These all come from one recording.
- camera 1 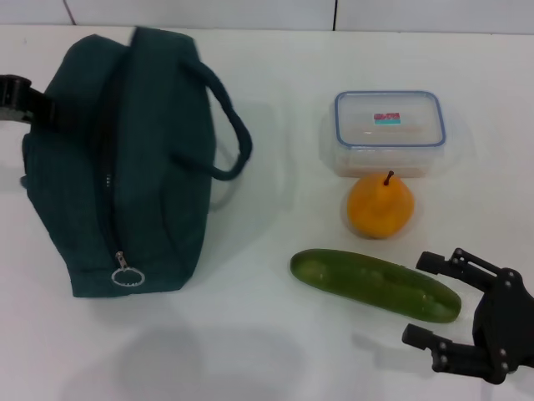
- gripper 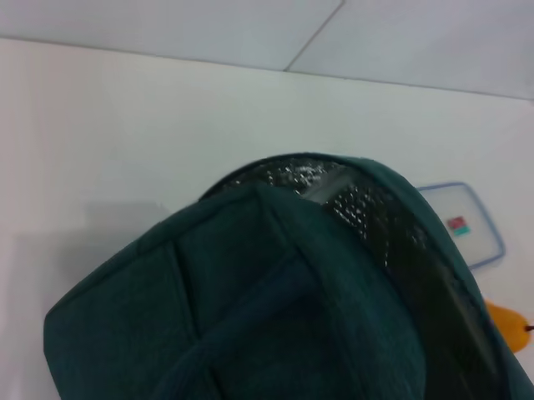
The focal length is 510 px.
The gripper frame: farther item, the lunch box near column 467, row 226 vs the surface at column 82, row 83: lunch box near column 467, row 226
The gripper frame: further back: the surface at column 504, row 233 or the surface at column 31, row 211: surface at column 504, row 233
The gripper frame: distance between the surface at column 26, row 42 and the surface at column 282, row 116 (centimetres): 24.0
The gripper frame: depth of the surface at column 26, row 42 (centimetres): 39.4
